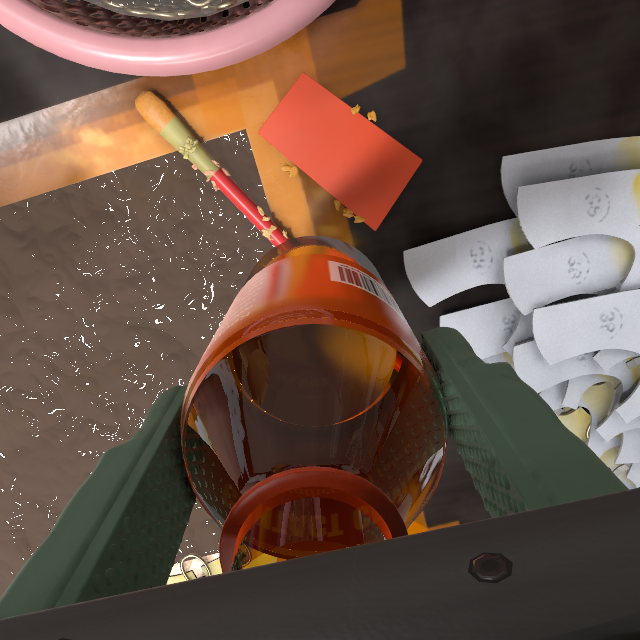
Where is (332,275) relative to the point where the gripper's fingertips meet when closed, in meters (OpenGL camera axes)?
(0.006, 0.037, -0.001)

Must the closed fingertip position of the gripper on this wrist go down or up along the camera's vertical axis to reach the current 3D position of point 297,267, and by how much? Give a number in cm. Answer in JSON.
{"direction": "up", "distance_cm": 4.1}

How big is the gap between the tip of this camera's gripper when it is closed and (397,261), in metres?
0.197

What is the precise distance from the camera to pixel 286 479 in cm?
10.5

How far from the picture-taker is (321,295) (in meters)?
0.157

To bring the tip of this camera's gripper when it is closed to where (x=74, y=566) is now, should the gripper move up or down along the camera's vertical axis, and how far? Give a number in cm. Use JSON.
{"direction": "down", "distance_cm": 2.0}

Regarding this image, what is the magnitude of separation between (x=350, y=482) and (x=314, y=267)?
4.04 inches

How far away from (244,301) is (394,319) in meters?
0.048

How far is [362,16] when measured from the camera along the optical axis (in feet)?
1.076

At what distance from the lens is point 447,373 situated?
144 mm

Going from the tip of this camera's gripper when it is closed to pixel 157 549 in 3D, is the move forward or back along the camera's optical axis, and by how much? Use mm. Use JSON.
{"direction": "back", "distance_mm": 58}

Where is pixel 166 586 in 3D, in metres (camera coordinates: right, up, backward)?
(-0.019, -0.034, -0.074)

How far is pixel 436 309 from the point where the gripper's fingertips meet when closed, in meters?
0.207

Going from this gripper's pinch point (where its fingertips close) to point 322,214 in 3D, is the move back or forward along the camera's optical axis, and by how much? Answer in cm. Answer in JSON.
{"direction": "forward", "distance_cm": 17.2}

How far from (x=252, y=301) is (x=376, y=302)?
0.036m

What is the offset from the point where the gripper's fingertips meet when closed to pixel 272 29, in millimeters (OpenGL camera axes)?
(-19, 148, -65)

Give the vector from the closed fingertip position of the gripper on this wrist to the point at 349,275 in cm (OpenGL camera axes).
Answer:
(1.2, 3.8, -0.8)

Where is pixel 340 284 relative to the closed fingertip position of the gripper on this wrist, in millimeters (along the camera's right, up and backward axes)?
(8, 33, 11)

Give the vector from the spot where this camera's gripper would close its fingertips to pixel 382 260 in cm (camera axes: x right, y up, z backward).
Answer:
(4.1, 6.0, -18.1)

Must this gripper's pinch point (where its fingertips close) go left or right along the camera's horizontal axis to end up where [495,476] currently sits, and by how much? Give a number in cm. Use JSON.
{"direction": "right", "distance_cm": 3.4}
